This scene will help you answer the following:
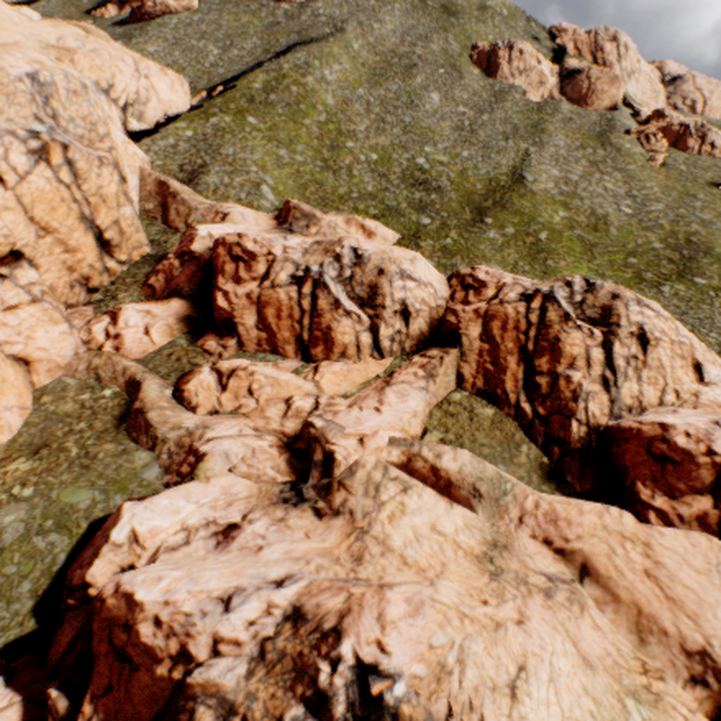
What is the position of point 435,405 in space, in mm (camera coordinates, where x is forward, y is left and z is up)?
(33717, -4933, -2848)

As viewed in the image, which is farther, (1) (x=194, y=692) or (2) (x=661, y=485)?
(2) (x=661, y=485)

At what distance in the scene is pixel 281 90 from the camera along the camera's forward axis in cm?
6503

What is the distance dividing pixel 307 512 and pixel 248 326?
16.3 m

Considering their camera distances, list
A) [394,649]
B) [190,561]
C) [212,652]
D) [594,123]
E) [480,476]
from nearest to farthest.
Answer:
[394,649] → [212,652] → [190,561] → [480,476] → [594,123]

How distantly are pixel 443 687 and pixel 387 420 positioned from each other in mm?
15793

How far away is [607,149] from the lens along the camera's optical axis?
65.9 meters

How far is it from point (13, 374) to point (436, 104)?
204ft

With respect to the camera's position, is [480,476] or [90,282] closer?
[480,476]

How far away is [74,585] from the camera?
22816 millimetres

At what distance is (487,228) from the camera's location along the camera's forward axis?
5197 centimetres

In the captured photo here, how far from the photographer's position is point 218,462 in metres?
28.2

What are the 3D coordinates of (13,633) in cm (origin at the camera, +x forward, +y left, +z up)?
(2283, 1358, -1074)

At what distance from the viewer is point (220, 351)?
37073mm

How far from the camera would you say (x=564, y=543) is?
24.8 meters

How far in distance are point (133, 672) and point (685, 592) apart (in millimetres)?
21463

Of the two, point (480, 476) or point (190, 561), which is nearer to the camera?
point (190, 561)

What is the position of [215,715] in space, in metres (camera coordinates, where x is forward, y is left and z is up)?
(16.41, 4.14, -10.35)

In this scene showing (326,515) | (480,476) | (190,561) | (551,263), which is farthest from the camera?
(551,263)

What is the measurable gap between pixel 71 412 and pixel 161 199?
25.3 metres

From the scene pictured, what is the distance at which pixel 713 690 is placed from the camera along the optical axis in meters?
18.8

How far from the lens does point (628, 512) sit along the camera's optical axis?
27140mm

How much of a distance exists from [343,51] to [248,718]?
81.7 m
